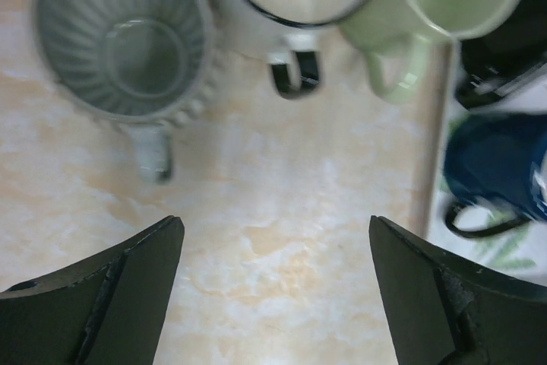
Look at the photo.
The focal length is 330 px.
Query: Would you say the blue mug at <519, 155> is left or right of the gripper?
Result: right
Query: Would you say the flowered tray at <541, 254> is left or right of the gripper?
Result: right
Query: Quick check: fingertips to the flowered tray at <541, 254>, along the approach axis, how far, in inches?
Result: 3.3 inches
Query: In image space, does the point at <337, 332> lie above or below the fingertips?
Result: below
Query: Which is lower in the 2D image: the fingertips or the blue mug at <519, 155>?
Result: the fingertips
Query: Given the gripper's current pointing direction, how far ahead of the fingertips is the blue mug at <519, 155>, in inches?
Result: 3.2 inches
